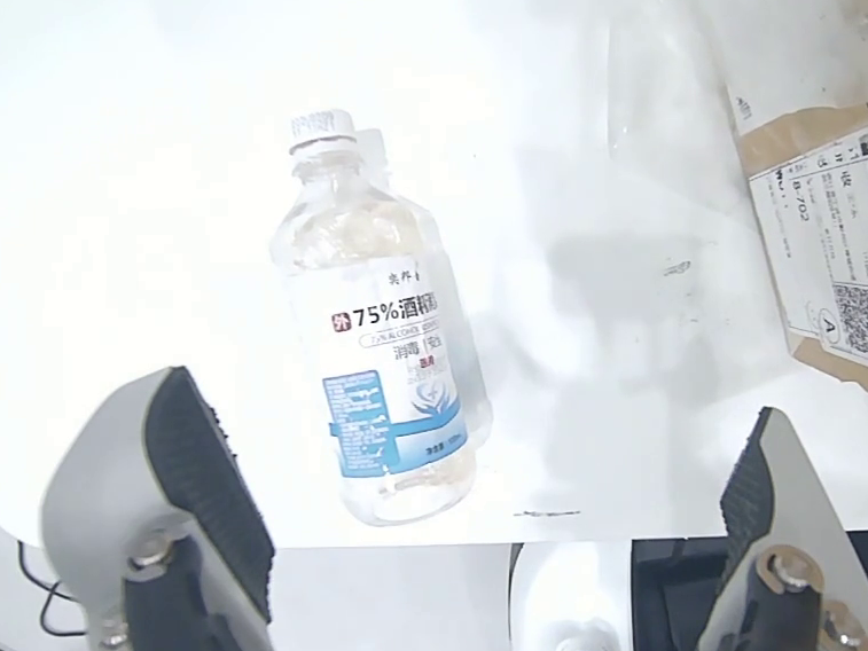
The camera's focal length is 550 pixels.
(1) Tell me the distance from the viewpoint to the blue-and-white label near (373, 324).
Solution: Roughly 22.4 cm from the viewpoint.
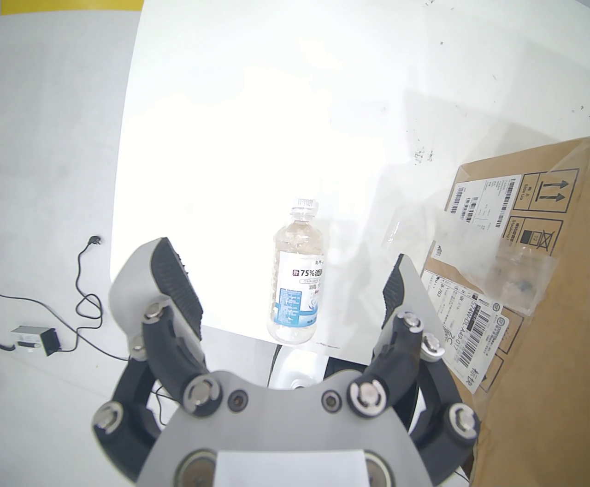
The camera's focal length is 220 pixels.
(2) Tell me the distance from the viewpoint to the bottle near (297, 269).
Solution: Roughly 25.4 cm from the viewpoint.
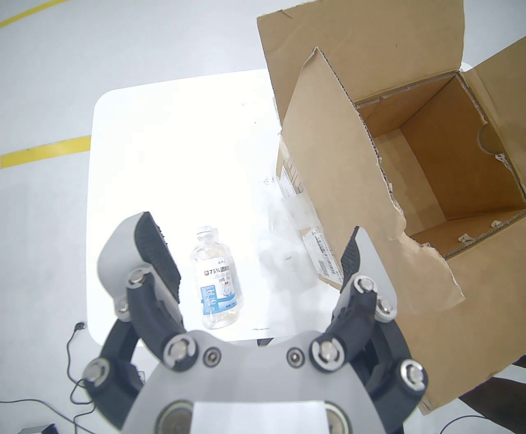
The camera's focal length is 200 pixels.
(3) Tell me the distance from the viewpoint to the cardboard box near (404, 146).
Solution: Roughly 42.5 cm from the viewpoint.
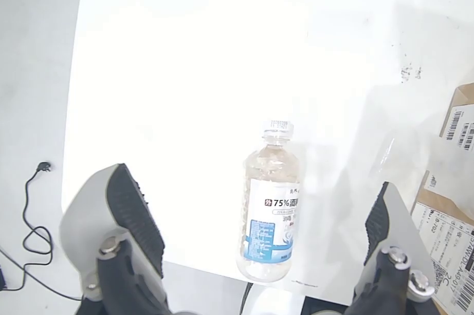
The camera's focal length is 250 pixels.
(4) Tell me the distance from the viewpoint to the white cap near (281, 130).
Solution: Roughly 26.1 cm from the viewpoint.
